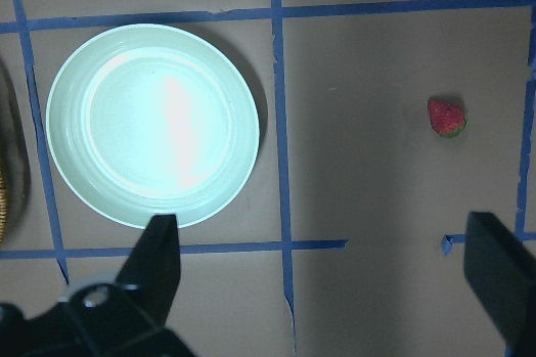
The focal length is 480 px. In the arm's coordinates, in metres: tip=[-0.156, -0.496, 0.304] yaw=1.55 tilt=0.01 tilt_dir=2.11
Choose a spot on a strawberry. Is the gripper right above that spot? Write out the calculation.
Strawberry: pixel (447, 116)
Where the gripper would land: (303, 88)
Gap right in the picture: about 0.130 m
Gap up in the picture: about -0.023 m
Picture right, in the arm's axes = (cos(yaw), sin(yaw)) = (cos(1.55), sin(1.55)) = (0.021, 1.000)
Picture up, in the arm's axes = (-sin(yaw), cos(yaw)) = (-1.000, 0.021)
Move = gap right * picture right + gap up * picture up = 0.130 * (0.021, 1.000) + (-0.023) * (-1.000, 0.021) = (0.026, 0.130) m
New position = tip + move = (-0.156, -0.496) + (0.026, 0.130) = (-0.130, -0.366) m
Length of the move = sqrt(0.026^2 + 0.130^2) = 0.133 m
Lined up (within 0.02 m)? 0.133 >= 0.02, so no
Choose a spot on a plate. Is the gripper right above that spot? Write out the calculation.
Plate: pixel (153, 129)
Where the gripper would land: (303, 88)
Gap right in the picture: about -0.144 m
Gap up in the picture: about -0.037 m
Picture right, in the arm's axes = (cos(yaw), sin(yaw)) = (cos(1.55), sin(1.55)) = (0.021, 1.000)
Picture up, in the arm's axes = (-sin(yaw), cos(yaw)) = (-1.000, 0.021)
Move = gap right * picture right + gap up * picture up = -0.144 * (0.021, 1.000) + (-0.037) * (-1.000, 0.021) = (0.034, -0.145) m
New position = tip + move = (-0.156, -0.496) + (0.034, -0.145) = (-0.122, -0.641) m
Length of the move = sqrt(0.034^2 + (-0.145)^2) = 0.149 m
Lined up (within 0.02 m)? 0.149 >= 0.02, so no
